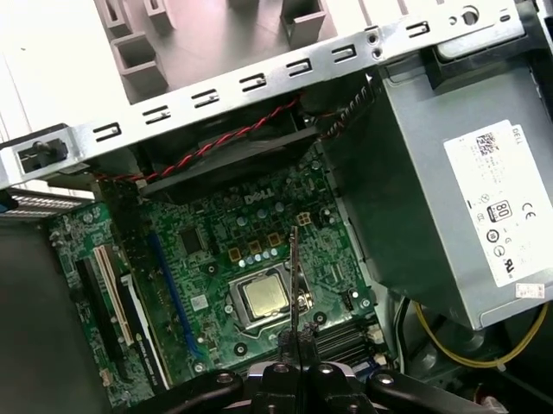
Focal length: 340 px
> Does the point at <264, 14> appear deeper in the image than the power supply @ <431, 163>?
Yes
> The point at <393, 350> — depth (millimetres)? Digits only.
312
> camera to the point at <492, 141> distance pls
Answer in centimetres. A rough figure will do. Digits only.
17
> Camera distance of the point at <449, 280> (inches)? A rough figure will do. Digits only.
7
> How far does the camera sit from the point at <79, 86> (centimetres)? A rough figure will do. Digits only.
31
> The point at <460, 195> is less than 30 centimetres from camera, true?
Yes
